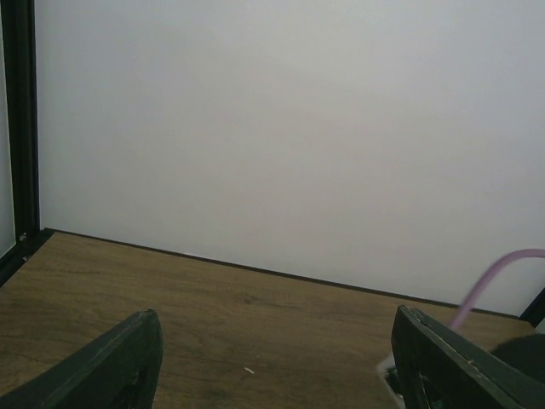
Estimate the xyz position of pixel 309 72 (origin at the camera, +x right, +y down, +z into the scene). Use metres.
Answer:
(0.057, -0.227, 0.561)

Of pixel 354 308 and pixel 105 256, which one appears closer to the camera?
pixel 105 256

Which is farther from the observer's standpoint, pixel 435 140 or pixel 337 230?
pixel 337 230

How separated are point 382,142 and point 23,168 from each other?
2.120 ft

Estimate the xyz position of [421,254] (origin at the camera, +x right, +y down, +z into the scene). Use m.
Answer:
(0.332, 0.107, 0.759)

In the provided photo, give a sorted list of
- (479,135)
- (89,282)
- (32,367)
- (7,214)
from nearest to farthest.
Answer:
(32,367)
(89,282)
(7,214)
(479,135)

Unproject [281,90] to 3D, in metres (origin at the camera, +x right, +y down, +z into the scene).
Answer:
(0.009, -0.200, 0.571)

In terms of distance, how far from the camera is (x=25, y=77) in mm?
510

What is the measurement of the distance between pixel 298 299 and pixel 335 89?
0.399 m

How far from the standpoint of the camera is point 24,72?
50.6cm

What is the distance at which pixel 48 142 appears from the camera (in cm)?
58.1

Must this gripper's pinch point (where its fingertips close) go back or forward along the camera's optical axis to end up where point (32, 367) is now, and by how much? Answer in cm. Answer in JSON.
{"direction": "forward", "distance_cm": 31.0}

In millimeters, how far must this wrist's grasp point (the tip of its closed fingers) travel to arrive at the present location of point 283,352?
485

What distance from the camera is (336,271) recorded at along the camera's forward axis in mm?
761

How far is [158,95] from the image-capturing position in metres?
0.558

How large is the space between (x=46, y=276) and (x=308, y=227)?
0.475 m

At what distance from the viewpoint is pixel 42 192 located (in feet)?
2.038

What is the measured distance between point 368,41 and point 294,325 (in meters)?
0.501

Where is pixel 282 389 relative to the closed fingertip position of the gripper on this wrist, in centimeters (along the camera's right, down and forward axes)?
(0.9, 22.7, 38.2)

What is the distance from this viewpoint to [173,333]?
1.663 feet

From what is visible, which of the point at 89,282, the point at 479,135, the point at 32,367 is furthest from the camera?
the point at 479,135

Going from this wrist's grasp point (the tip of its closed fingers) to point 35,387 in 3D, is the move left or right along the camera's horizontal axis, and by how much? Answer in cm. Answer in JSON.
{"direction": "left", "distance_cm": 4.1}

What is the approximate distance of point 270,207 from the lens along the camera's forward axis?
0.672 m

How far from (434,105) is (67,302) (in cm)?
69.8

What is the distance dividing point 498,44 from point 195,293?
68.1 centimetres

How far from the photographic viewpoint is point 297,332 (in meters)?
0.584
